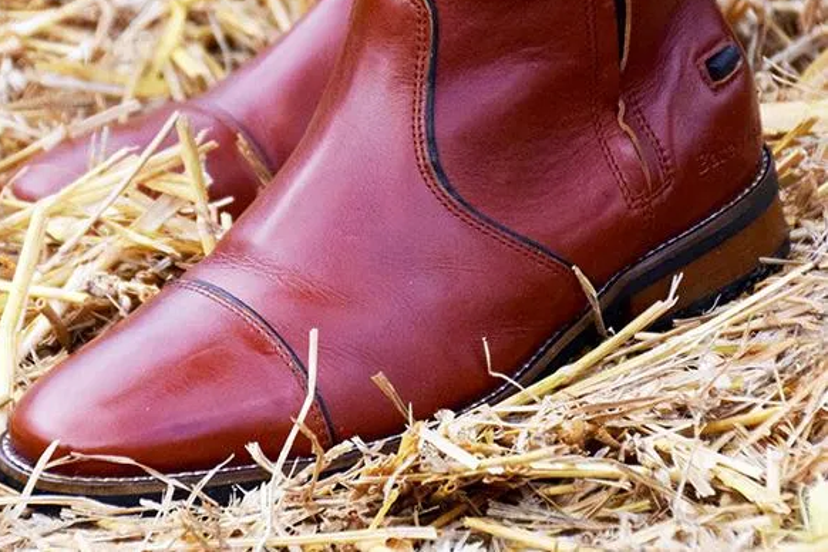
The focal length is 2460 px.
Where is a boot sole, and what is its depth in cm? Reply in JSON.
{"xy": [625, 298], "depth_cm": 83.2}
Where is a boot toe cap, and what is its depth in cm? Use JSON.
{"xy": [165, 391], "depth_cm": 77.7}
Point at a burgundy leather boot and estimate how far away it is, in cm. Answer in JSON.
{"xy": [453, 167], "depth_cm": 80.6}
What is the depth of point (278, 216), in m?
0.811
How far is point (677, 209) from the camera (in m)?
0.832
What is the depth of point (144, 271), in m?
0.888
